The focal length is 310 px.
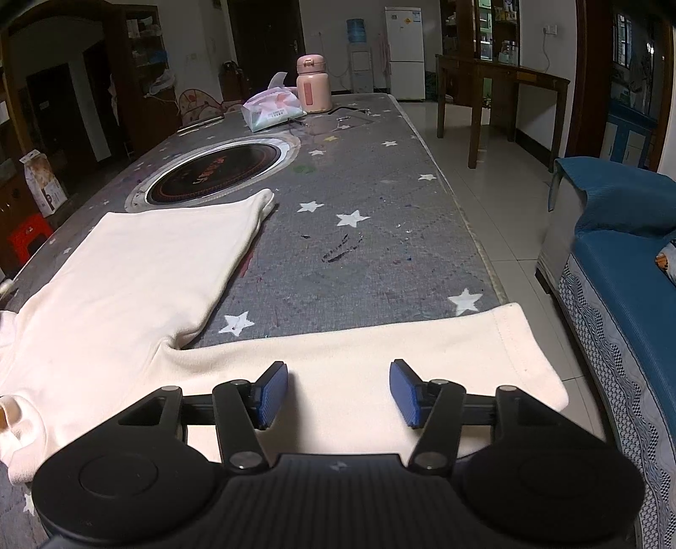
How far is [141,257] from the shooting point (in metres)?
0.27

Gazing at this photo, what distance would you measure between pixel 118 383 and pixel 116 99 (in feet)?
13.51

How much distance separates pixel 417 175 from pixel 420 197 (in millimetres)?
58

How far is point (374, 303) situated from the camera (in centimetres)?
20.8

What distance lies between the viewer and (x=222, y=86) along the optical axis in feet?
11.08

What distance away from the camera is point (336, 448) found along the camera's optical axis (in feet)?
0.45

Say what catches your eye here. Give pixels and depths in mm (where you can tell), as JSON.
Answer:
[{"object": "blue sofa", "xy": [626, 262]}, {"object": "tissue pack", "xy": [272, 111], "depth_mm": 576}, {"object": "grey star-patterned table", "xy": [371, 254], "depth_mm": 245}, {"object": "pink flask", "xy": [313, 89], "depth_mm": 611}, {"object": "round black induction hob", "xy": [216, 173], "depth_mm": 442}]

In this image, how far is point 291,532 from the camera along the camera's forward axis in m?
0.04

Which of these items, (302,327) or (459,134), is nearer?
(302,327)

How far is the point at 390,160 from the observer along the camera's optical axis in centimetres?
39.0

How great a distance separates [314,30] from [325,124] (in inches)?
174.38

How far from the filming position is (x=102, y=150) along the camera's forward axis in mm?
3352

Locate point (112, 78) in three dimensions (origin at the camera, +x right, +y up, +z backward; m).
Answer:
(-2.612, 2.473, -2.268)

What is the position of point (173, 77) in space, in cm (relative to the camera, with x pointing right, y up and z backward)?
(-215.5, 281.5, -296.8)

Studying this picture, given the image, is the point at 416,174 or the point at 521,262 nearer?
the point at 416,174

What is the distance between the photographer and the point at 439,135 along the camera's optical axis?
243.8 cm

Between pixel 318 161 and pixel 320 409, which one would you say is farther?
pixel 318 161

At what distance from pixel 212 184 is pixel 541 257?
3.819ft
